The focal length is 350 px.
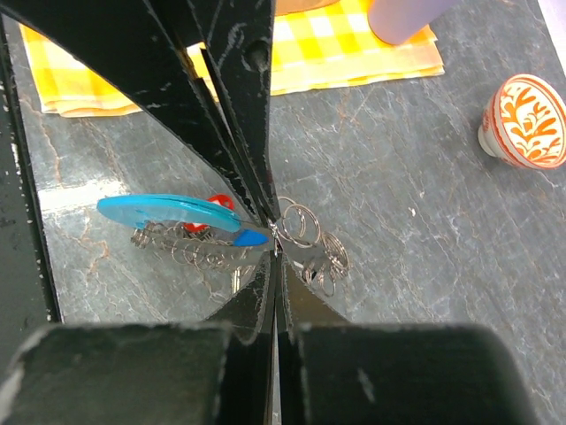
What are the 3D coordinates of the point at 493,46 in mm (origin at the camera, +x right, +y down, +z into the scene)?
(298, -234, 480)

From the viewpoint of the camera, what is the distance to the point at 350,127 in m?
0.379

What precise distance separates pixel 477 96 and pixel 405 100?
0.118 m

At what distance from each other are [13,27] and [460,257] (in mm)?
490

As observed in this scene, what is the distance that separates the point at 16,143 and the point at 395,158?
36.2cm

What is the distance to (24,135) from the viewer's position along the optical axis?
11.08 inches

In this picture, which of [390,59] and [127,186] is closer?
[127,186]

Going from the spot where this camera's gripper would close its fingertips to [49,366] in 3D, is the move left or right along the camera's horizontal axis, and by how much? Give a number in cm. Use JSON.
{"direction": "left", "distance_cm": 2.0}

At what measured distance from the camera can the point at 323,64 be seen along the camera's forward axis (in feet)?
1.235

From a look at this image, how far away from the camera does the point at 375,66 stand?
39.9 centimetres

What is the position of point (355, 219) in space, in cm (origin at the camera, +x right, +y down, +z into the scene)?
(7.6, 0.6, 36.0)

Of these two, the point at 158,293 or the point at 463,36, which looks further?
the point at 463,36

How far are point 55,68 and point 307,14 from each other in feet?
0.850

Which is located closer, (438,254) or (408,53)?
(438,254)

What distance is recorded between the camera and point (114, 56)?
0.074 metres

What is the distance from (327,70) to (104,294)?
1.018 ft

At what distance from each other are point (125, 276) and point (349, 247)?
21.1cm

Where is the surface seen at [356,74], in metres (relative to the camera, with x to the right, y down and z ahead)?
(0.085, -0.156, 0.388)

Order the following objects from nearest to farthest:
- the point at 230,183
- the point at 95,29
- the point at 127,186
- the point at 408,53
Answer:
1. the point at 95,29
2. the point at 230,183
3. the point at 127,186
4. the point at 408,53

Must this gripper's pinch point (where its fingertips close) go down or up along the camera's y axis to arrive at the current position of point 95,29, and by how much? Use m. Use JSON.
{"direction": "up", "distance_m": 0.057}

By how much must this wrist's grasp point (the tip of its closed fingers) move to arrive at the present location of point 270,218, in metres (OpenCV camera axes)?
(-0.003, -0.019, 0.002)

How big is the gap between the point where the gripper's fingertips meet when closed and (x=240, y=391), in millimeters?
101

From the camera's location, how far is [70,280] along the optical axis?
0.889ft

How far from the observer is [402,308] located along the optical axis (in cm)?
35.8

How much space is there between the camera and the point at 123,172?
0.298 meters

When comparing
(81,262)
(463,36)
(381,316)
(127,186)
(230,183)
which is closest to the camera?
(230,183)

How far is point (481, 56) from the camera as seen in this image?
468mm
